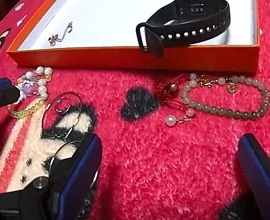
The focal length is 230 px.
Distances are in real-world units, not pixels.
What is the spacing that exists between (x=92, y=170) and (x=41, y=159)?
0.106m

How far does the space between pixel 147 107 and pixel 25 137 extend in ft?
0.428

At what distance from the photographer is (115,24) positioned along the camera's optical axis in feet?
0.803

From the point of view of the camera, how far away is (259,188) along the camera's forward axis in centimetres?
8.3

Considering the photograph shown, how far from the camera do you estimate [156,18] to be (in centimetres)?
18.5

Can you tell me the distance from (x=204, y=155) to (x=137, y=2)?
20.2cm

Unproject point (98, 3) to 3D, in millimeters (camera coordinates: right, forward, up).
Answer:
(-55, 290, 147)

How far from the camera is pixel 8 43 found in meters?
0.365

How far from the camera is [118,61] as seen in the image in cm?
19.3

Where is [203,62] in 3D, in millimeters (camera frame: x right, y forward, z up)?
(50, 157, 34)

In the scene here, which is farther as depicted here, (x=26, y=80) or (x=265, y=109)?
(x=26, y=80)

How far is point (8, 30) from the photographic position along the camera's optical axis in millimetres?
418

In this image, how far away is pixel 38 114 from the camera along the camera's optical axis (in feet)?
0.717

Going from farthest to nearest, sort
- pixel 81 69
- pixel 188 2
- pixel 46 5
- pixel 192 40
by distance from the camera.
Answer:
pixel 46 5 → pixel 81 69 → pixel 188 2 → pixel 192 40

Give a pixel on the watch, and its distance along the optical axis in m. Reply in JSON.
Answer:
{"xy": [190, 22], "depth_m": 0.136}

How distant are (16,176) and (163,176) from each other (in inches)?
5.54

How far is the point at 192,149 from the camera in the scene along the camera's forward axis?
14.4 centimetres

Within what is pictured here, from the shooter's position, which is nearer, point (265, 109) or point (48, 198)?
point (48, 198)
